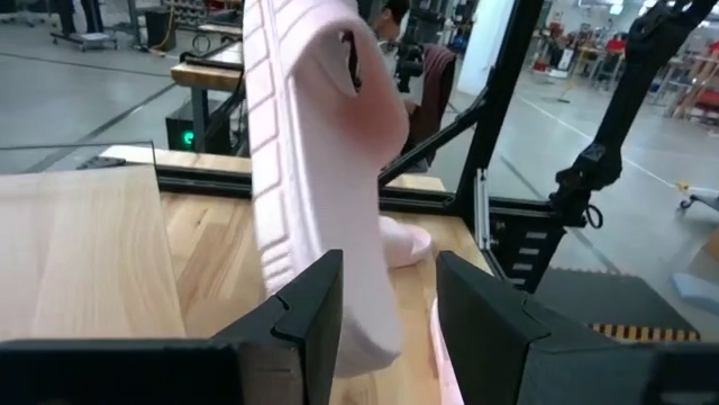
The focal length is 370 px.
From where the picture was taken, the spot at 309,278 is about 0.3 ft away.
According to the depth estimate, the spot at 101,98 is 11.5 ft from the camera.
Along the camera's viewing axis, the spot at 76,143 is 8.6 ft out.
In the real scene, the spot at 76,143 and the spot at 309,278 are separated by 10.9 ft, point to point.
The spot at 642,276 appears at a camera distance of 7.5 ft.
